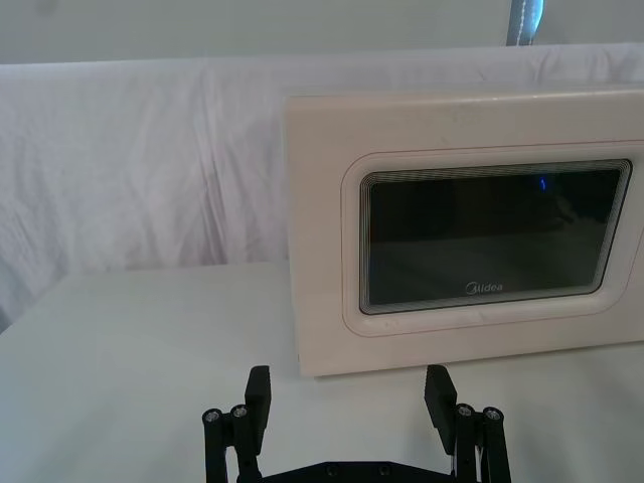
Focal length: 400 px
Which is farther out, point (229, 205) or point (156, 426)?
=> point (229, 205)
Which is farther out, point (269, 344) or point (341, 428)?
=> point (269, 344)
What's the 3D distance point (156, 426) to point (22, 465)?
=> 9.8 centimeters
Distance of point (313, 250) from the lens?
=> 31.1 centimeters
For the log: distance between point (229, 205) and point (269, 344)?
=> 29.3 centimeters
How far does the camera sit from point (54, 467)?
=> 30.7 centimeters
